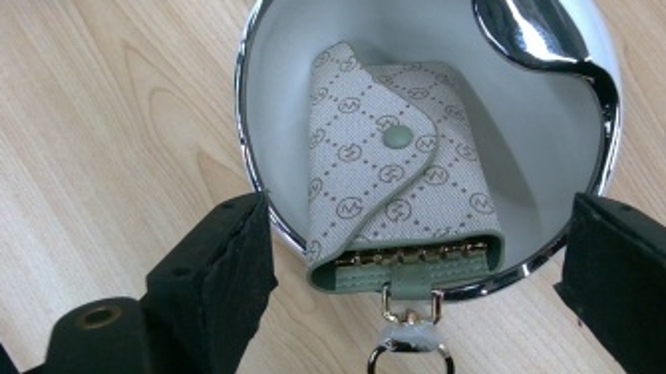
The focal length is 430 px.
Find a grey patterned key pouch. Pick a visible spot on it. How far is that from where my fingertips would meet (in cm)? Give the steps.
Where the fingertips would meet: pixel (415, 215), depth: about 11.2 cm
Grey patterned key pouch: pixel (404, 241), depth: about 13.2 cm
Ahead = object depth - fingertip depth = 13.2 - 11.2 = 2.0 cm
Right of the fingertips: about -0.2 cm
Down from the fingertips: about 0.9 cm
Straight-line distance = sqrt(ahead^2 + right^2 + down^2) = sqrt(2.0^2 + (-0.2)^2 + 0.9^2) = 2.2 cm
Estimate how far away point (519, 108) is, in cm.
17.1
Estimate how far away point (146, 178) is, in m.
0.222
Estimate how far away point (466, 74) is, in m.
0.194
